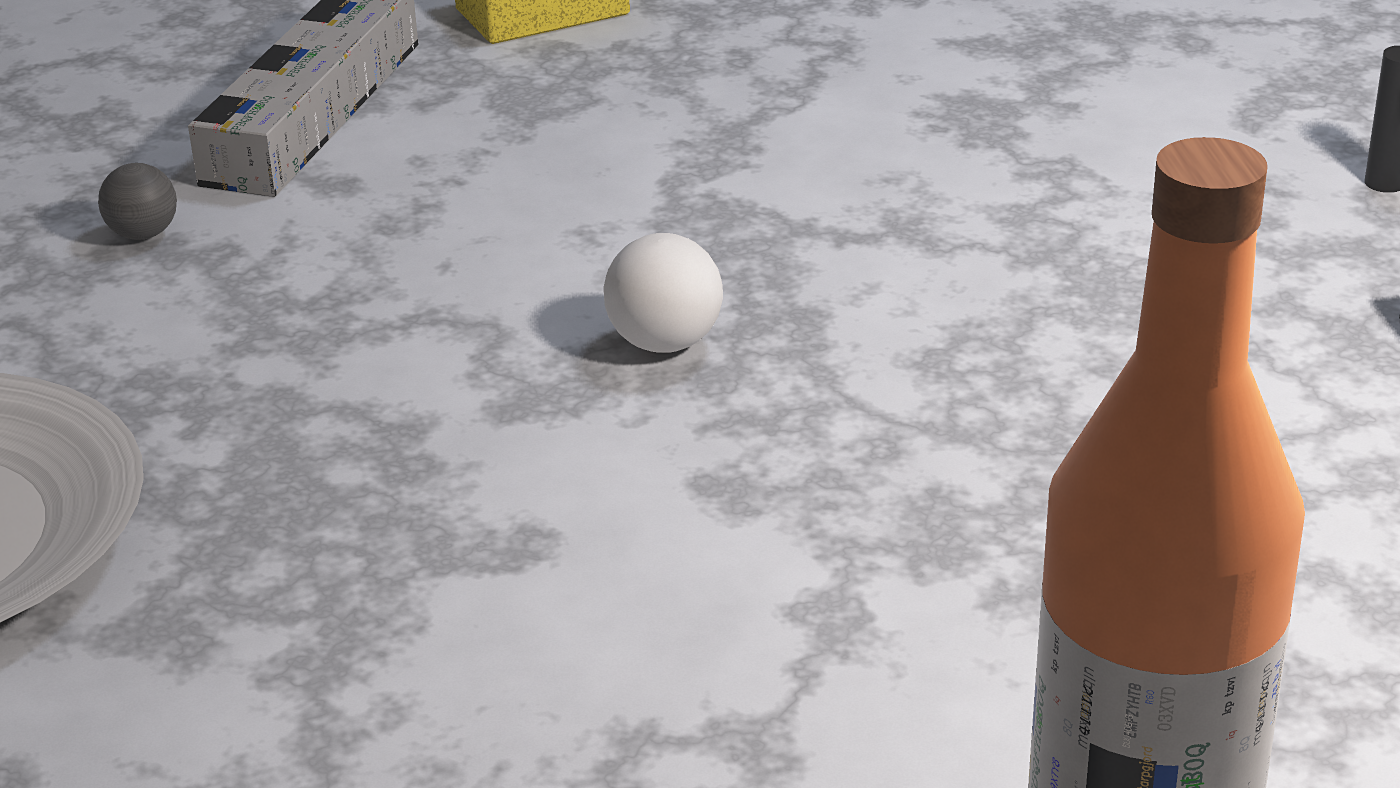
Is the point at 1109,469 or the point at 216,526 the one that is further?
the point at 216,526

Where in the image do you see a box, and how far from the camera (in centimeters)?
(300,94), 129.8 centimeters

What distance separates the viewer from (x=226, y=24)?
1.47 m

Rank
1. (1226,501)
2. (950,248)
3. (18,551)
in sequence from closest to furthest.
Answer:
(1226,501) < (18,551) < (950,248)

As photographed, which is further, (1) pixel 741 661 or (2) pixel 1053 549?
(1) pixel 741 661

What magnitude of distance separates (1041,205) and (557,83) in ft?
1.00

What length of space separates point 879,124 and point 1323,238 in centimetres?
25.8

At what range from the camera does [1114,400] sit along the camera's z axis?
696 mm

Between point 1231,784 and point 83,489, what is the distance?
1.753ft

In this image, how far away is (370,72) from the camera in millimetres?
1373

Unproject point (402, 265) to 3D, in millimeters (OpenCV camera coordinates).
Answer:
(-152, -66, 1216)

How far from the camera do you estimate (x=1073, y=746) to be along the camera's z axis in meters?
0.74

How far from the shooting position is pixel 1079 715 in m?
0.73

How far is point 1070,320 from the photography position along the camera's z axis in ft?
3.79

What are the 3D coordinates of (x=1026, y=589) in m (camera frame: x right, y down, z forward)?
(0.135, 0.081, 0.983)

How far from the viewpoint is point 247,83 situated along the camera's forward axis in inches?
51.60

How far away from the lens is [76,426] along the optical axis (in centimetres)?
107.1

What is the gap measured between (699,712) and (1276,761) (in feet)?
0.72
